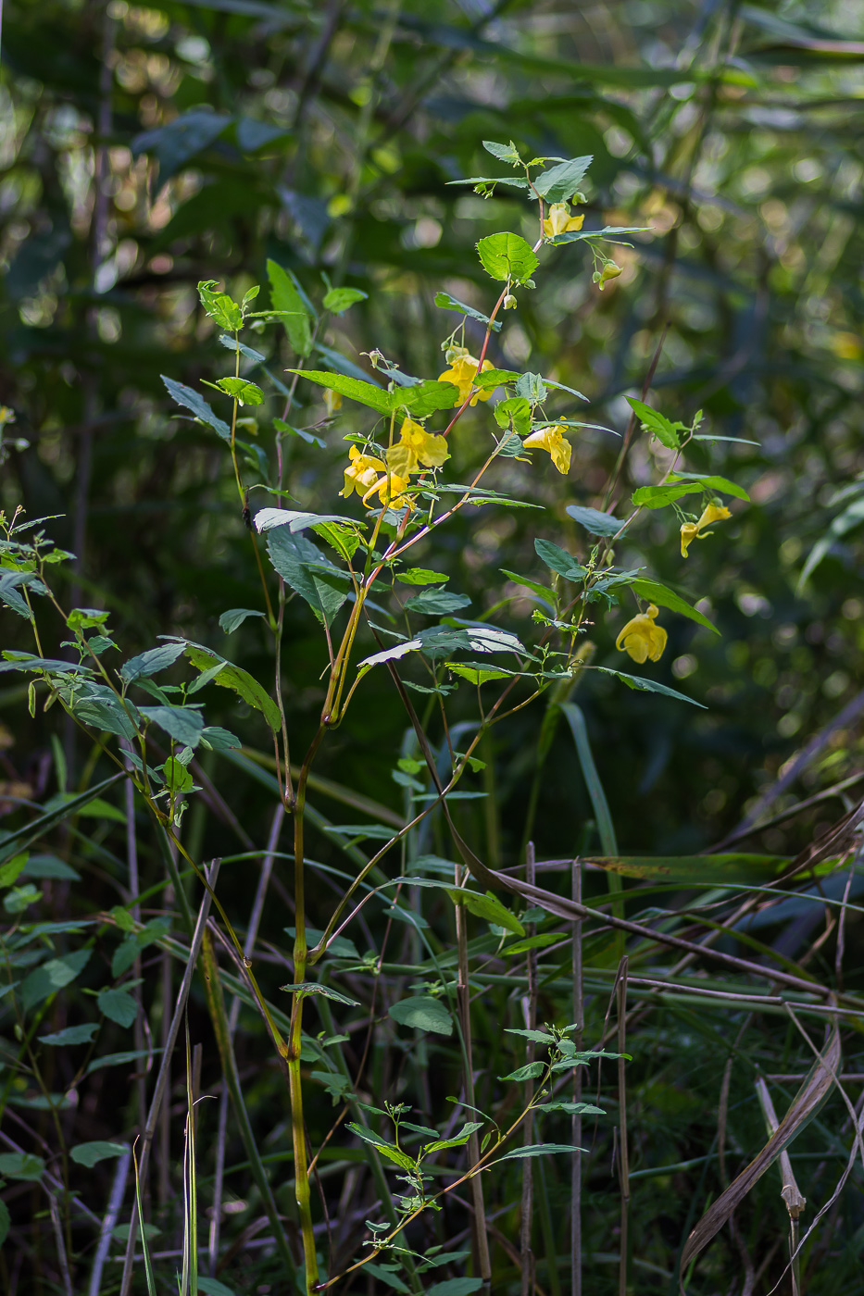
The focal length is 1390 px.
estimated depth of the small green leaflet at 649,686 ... 68.7cm
